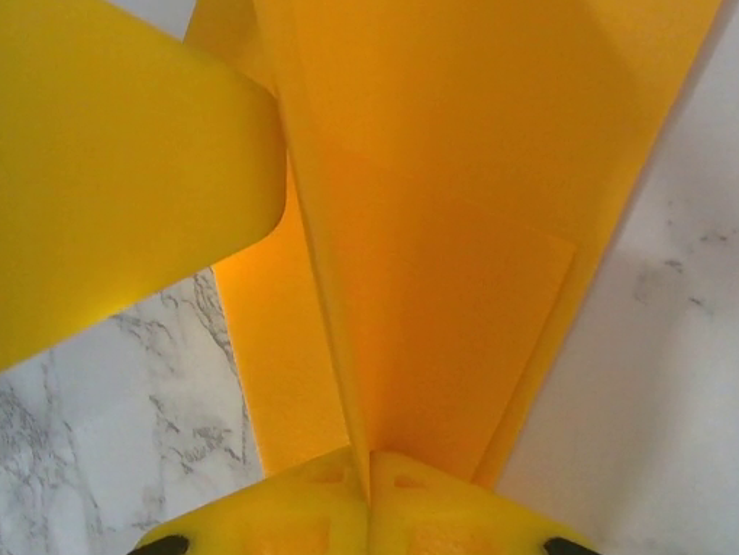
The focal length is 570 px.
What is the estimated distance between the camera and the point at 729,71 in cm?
6.8

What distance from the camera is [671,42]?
0.236ft

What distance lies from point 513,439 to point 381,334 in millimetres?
27

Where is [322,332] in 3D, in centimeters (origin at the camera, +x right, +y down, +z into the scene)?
(-0.9, 1.0, 10.4)

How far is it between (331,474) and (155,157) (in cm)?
5.3

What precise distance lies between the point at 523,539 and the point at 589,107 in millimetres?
57

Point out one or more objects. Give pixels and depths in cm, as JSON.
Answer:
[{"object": "paper", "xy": [468, 197], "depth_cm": 8.9}]

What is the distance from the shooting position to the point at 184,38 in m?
0.13

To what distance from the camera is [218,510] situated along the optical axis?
7.0cm

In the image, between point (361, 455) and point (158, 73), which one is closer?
point (158, 73)

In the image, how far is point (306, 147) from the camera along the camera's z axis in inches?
4.20

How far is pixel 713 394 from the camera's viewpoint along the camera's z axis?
0.228 feet

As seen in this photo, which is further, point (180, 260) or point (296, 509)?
point (296, 509)

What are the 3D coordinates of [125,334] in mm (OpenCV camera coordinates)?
(-60, 14, 140)

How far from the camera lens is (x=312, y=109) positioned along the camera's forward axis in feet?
0.35

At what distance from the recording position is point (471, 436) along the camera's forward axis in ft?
0.29

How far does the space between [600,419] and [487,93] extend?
0.05 m

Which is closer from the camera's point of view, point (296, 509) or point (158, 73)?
point (158, 73)
